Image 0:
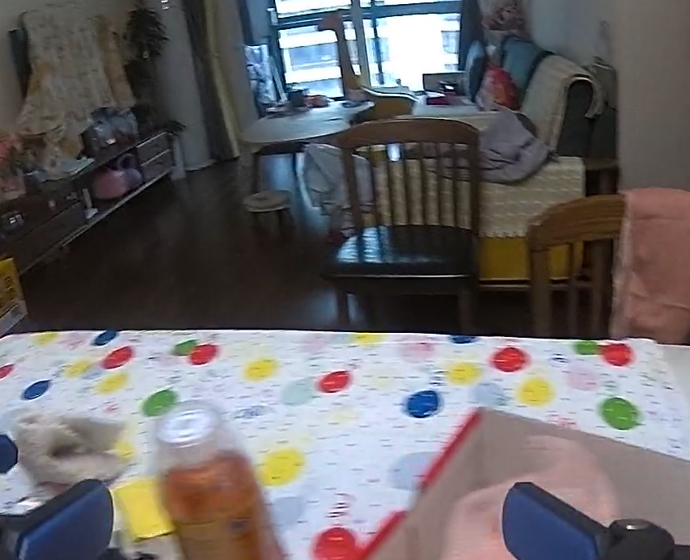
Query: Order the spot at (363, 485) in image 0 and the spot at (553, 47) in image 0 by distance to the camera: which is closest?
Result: spot at (363, 485) in image 0
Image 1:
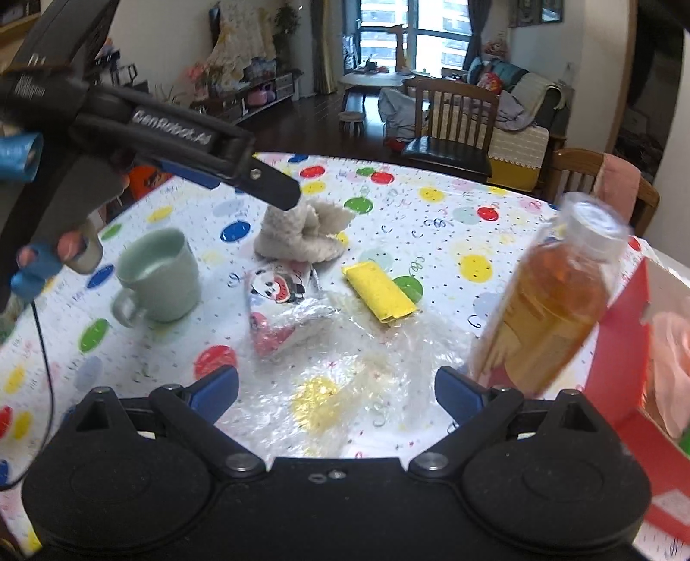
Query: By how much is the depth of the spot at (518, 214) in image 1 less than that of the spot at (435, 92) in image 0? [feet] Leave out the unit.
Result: 13.0
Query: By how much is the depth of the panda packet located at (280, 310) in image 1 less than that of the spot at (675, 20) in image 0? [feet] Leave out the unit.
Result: 4.6
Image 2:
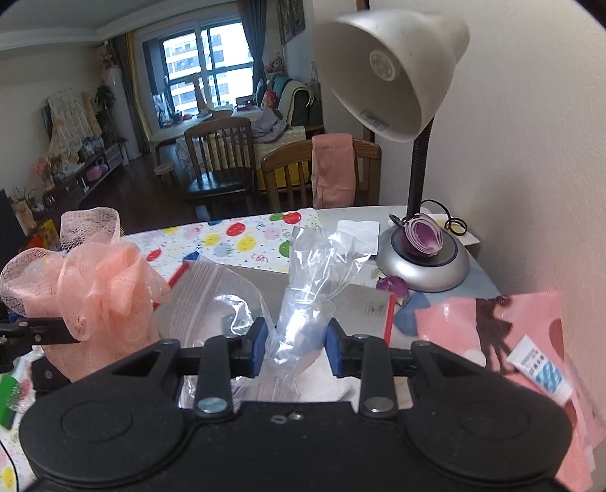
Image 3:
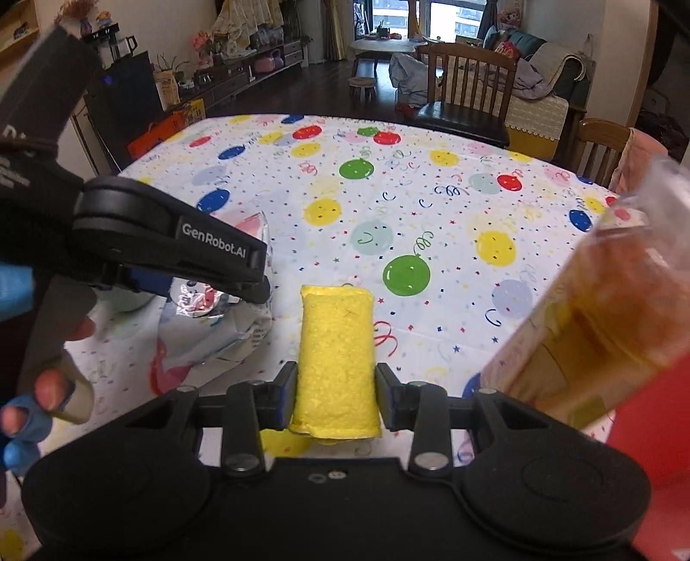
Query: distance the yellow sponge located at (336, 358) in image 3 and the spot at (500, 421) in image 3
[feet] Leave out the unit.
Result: 0.3
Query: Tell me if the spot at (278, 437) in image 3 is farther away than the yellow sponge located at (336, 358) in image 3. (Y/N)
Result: Y
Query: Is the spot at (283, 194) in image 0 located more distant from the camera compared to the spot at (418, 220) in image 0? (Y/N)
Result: Y
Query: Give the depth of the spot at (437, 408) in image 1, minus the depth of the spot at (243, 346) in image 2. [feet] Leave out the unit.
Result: 0.5
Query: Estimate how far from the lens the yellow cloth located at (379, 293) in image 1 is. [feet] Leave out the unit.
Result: 1.0
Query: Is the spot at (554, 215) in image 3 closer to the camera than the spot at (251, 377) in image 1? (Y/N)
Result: N
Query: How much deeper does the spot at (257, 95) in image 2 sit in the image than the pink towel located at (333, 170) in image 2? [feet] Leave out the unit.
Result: 8.7
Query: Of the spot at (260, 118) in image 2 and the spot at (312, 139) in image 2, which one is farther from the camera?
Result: spot at (260, 118) in image 2
